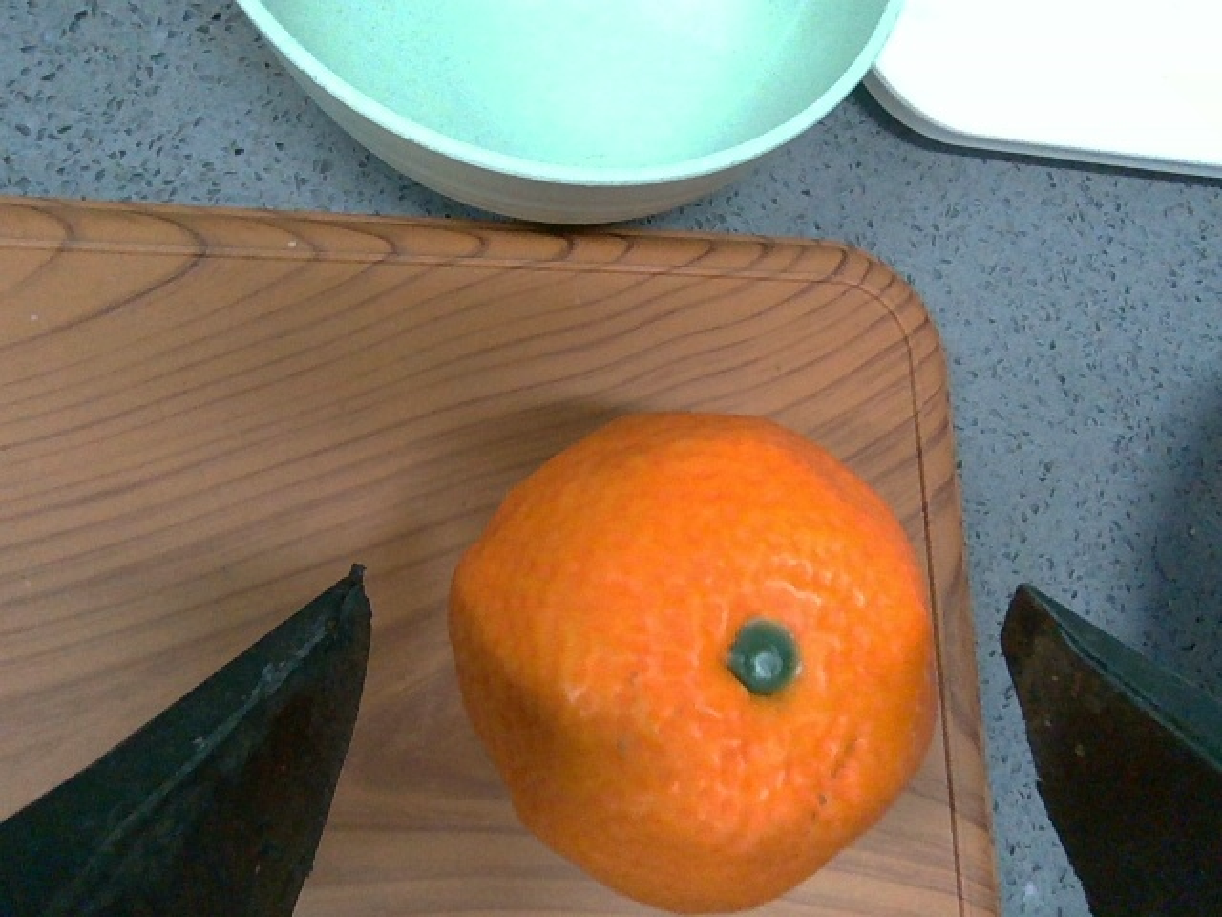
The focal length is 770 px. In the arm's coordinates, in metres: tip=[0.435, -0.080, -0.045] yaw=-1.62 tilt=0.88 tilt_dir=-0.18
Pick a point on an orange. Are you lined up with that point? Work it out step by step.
Orange: at (694, 631)
Spot straight below the gripper: (687, 608)
Offset right in the image: about -0.003 m
Offset up in the image: about -0.004 m
Image right, in the arm's axes = (cos(yaw), sin(yaw)) = (cos(-1.62), sin(-1.62)) = (-0.049, -0.999)
Image up, in the arm's axes = (-sin(yaw), cos(yaw)) = (0.999, -0.049)
Move = offset right * image right + offset up * image up = -0.003 * (-0.049, -0.999) + (-0.004) * (0.999, -0.049) = (-0.004, 0.003) m
New position = tip + move = (0.435, -0.080) + (-0.004, 0.003) = (0.431, -0.077) m
Distance to move = sqrt((-0.004)^2 + 0.003^2) = 0.005 m
Lined up (within 0.02 m)? 0.005 < 0.02, so yes
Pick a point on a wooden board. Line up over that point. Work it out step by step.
Wooden board: at (252, 402)
Spot straight below the gripper: (687, 608)
Offset right in the image: about -0.075 m
Offset up in the image: about 0.046 m
Image right, in the arm's axes = (cos(yaw), sin(yaw)) = (cos(-1.62), sin(-1.62)) = (-0.049, -0.999)
Image up, in the arm's axes = (-sin(yaw), cos(yaw)) = (0.999, -0.049)
Move = offset right * image right + offset up * image up = -0.075 * (-0.049, -0.999) + 0.046 * (0.999, -0.049) = (0.050, 0.073) m
New position = tip + move = (0.435, -0.080) + (0.050, 0.073) = (0.485, -0.007) m
Distance to move = sqrt(0.050^2 + 0.073^2) = 0.088 m
Lined up already (within 0.02 m)? 0.088 >= 0.02, so no
